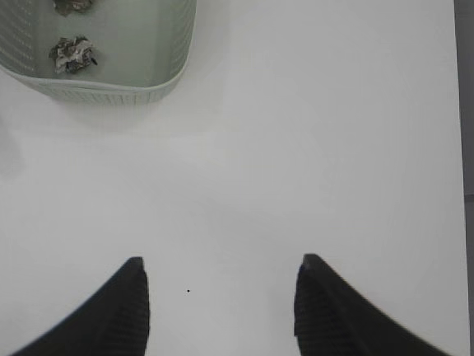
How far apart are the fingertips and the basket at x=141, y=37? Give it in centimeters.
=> 33.3
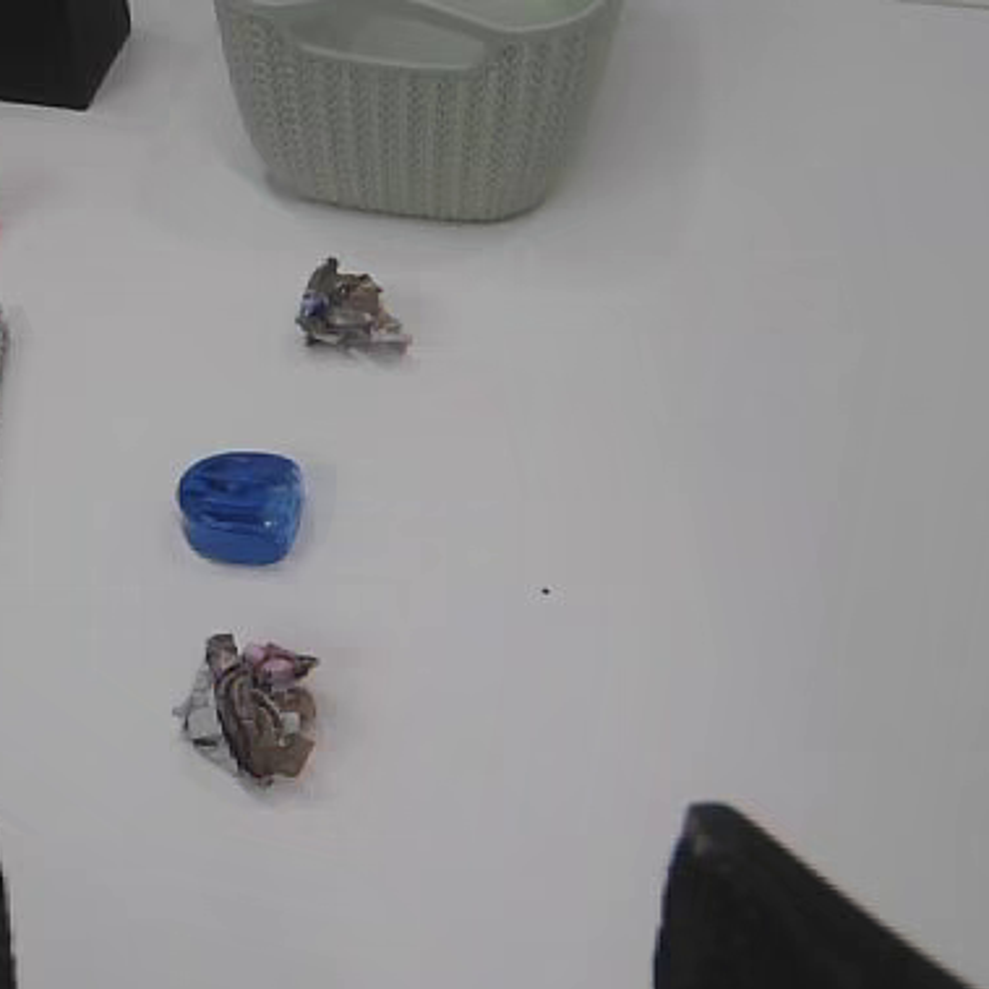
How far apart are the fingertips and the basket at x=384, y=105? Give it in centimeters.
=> 40.9
